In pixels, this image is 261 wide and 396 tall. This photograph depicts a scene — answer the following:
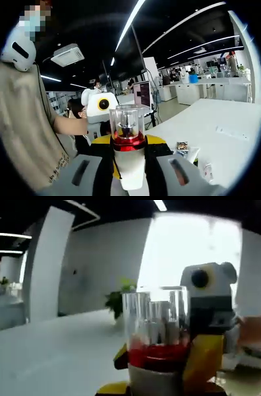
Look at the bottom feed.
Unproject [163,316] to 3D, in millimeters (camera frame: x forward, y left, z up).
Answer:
(82, -20, -11)

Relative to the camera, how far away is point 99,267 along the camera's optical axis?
9.344 feet

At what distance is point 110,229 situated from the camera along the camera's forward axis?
9.046ft

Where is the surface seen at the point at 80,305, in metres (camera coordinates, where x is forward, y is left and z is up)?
(3.053, 1.138, -0.130)

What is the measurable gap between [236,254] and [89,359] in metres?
2.408

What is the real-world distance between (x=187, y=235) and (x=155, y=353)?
248.8 cm

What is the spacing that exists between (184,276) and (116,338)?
76.2cm

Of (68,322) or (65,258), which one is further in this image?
(65,258)

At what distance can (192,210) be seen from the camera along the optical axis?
2.019 meters

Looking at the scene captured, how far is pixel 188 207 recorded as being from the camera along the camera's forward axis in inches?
80.60

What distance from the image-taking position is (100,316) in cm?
134.7

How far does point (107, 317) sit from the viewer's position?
1355 millimetres

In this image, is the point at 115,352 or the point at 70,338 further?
the point at 70,338

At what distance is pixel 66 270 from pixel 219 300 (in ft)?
11.632

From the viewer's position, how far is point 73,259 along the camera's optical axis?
312.2 centimetres

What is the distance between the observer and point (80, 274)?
9.958 ft

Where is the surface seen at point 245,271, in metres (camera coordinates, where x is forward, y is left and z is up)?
(1.623, -1.743, 0.508)

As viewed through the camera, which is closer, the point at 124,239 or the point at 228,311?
the point at 228,311

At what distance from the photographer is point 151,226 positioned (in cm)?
238.0

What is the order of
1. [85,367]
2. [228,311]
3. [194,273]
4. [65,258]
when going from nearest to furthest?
[228,311] < [194,273] < [85,367] < [65,258]

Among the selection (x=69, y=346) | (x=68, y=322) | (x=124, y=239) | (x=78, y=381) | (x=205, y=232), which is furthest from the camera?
(x=124, y=239)

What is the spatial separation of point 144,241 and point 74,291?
188.6 centimetres

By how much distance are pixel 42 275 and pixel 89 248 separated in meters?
1.199
